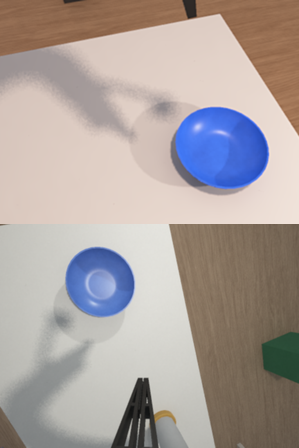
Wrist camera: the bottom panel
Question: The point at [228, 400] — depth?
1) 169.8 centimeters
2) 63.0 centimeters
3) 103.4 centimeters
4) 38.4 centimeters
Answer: 1

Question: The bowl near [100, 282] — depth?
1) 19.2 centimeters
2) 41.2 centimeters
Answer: 2

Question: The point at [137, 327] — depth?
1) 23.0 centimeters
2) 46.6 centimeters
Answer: 2

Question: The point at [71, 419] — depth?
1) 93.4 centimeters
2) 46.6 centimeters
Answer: 2

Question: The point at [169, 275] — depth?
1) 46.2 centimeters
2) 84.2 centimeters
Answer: 1

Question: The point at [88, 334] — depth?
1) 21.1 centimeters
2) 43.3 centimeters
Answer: 2

